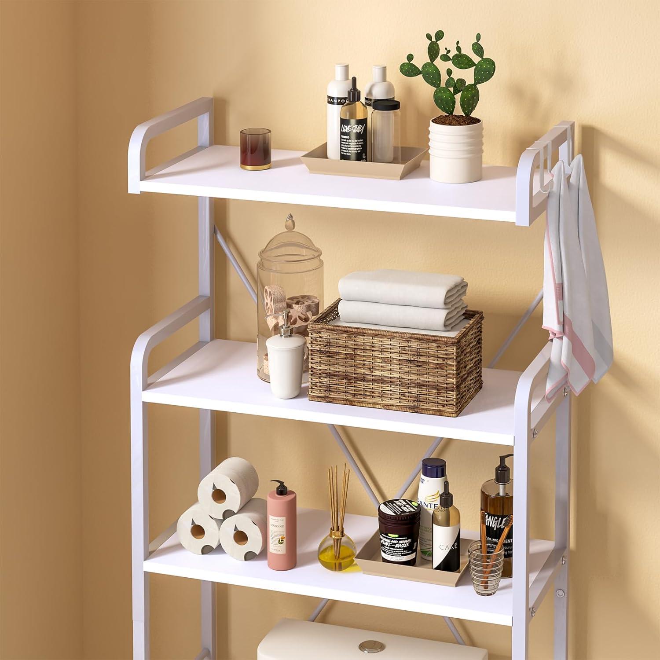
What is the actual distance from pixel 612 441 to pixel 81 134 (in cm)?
133

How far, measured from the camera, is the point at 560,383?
3.76 m

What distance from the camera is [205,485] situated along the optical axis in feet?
13.4

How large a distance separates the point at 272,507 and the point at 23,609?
0.88 metres

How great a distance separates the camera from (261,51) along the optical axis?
13.9 ft

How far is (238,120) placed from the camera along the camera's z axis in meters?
4.32

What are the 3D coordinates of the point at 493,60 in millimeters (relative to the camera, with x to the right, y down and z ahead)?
(308, -507, 3973)

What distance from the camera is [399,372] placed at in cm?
371

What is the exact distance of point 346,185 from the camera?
12.2 ft

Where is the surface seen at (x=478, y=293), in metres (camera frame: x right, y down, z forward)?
(0.30, -0.07, 4.20)

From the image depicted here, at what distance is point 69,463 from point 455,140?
156 centimetres

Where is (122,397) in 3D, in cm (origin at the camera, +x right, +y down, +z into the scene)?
(-47, 15, 476)

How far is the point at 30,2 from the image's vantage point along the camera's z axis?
4215 mm

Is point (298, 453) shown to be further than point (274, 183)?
Yes

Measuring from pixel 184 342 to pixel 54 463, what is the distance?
0.41 m

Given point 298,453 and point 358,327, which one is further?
point 298,453

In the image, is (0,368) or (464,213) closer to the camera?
(464,213)

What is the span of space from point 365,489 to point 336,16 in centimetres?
103

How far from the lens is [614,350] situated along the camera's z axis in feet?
13.3

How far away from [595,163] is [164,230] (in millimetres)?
1034

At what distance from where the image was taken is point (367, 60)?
4.12 metres
